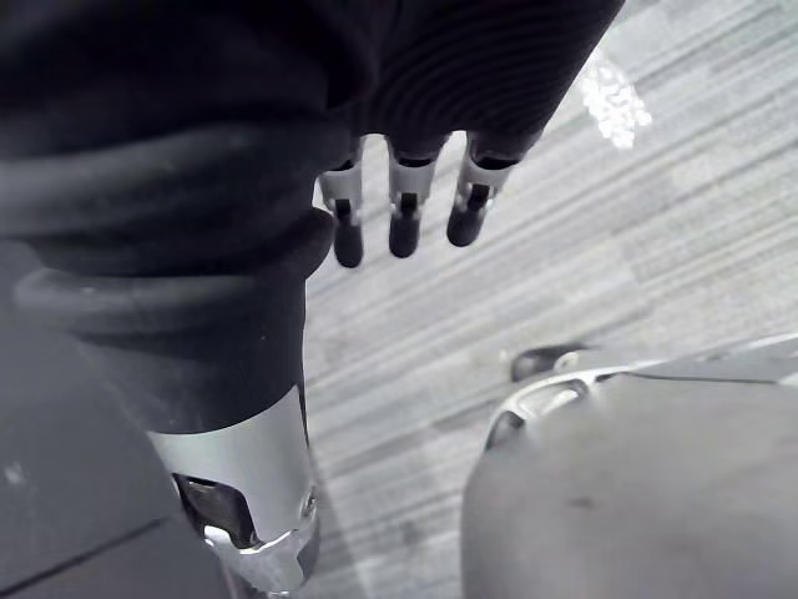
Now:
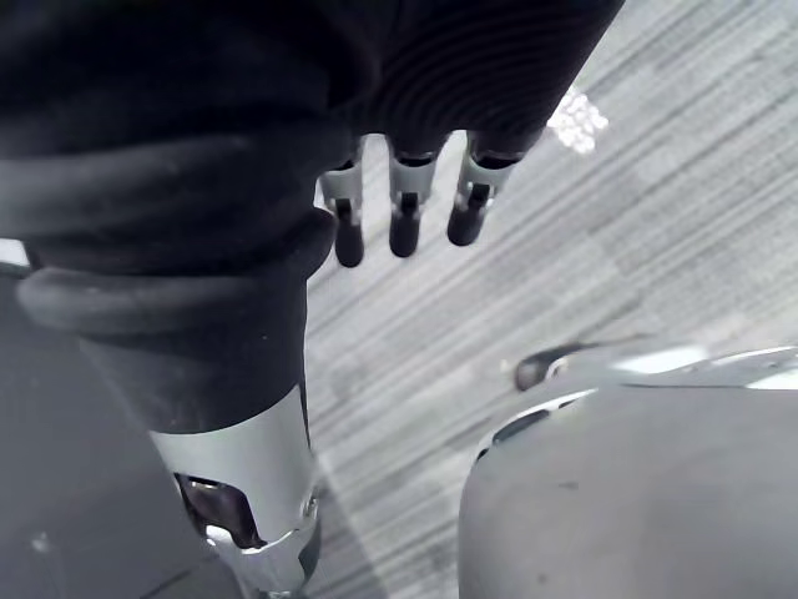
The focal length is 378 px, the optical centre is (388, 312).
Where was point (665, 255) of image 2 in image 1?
[684, 268]
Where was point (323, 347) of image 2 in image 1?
[320, 313]
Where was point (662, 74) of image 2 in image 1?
[717, 77]
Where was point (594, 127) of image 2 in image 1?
[636, 123]
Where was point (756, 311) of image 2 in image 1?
[762, 337]
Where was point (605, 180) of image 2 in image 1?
[637, 181]
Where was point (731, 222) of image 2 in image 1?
[756, 244]
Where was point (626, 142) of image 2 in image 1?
[666, 144]
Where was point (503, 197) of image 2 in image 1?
[529, 183]
